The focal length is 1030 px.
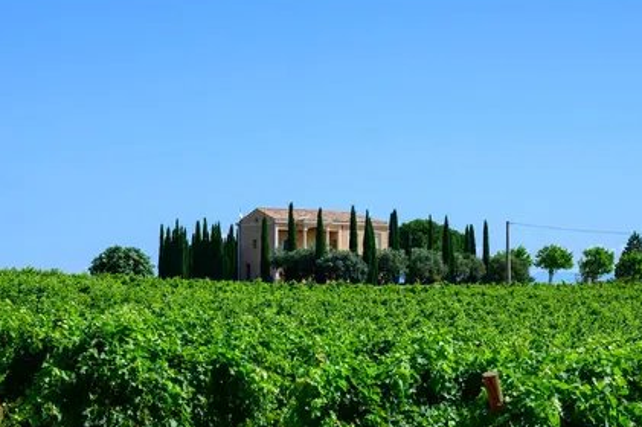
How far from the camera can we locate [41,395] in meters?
9.60

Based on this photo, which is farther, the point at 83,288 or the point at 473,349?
the point at 83,288

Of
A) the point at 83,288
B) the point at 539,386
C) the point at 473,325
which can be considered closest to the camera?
the point at 539,386

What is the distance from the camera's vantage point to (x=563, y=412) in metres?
7.28

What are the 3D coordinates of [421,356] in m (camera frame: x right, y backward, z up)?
(0.89, -9.08, -1.26)

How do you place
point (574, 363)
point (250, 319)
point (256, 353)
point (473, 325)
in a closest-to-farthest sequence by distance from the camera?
1. point (574, 363)
2. point (256, 353)
3. point (250, 319)
4. point (473, 325)

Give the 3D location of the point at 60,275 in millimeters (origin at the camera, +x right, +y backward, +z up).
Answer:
(-9946, -38877, -2357)

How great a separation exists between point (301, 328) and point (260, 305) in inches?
457

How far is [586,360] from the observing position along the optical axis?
8.91m

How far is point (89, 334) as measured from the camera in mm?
9798

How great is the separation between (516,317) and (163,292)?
10.8m

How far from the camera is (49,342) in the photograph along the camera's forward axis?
11.4 m

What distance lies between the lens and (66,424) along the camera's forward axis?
9.51 m

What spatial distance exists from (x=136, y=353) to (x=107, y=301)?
17.5 m

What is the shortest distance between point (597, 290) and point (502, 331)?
3155 centimetres

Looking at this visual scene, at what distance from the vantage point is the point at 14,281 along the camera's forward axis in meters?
30.8

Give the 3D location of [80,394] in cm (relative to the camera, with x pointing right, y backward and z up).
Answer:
(-227, -957, -170)

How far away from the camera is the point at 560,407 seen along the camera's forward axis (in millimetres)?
6963

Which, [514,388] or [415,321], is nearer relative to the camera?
[514,388]

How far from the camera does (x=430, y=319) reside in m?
25.2

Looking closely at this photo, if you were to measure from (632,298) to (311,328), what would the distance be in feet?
109

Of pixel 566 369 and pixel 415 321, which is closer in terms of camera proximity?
pixel 566 369

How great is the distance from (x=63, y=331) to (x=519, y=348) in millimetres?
4749
